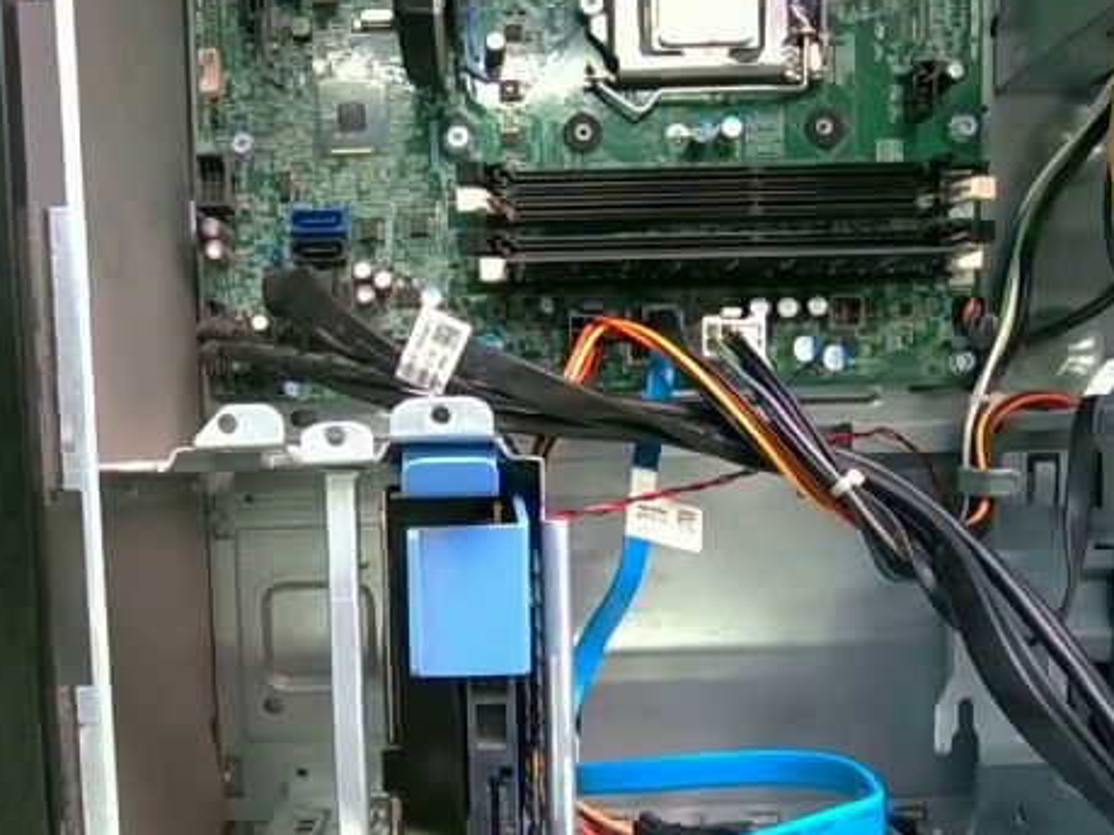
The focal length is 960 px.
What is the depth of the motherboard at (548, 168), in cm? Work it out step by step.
Physical size ≈ 23.5 cm
Edges: (199, 168), (982, 168)
Size in pixels = 982 − 199 = 783 px
Depth = focal length × physical size ÷ size in pixels = 960 × 23.5 ÷ 783 = 28.8 cm
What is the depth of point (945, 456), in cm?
30.7
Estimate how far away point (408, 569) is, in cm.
16.3
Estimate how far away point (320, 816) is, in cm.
30.9
